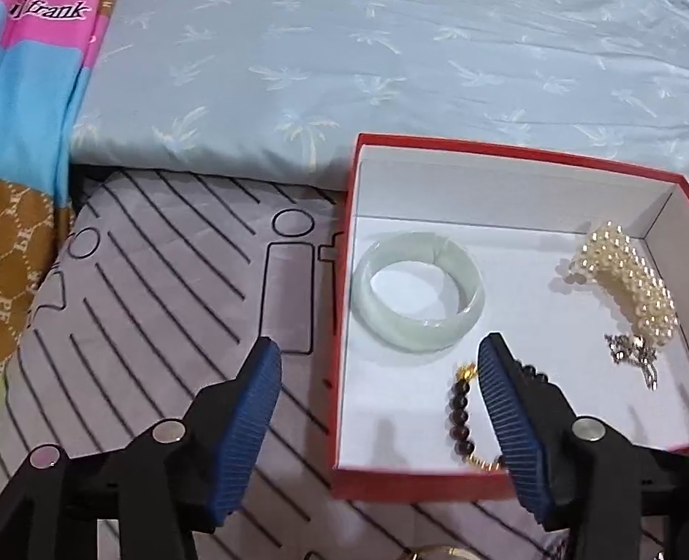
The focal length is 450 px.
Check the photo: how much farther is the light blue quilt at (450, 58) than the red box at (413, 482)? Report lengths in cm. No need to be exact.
22 cm

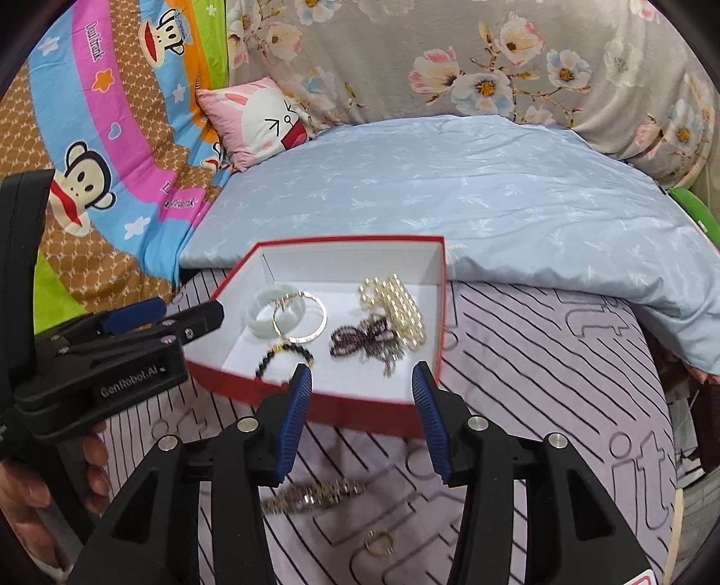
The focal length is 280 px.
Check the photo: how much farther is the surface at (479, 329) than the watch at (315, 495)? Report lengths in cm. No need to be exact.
9 cm

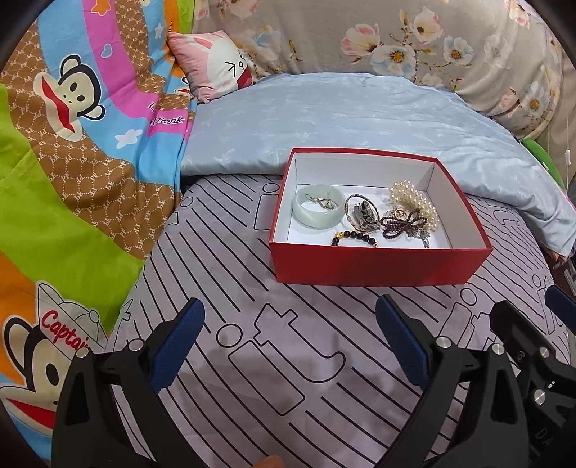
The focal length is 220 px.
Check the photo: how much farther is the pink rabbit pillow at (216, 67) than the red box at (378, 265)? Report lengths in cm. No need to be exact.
44 cm

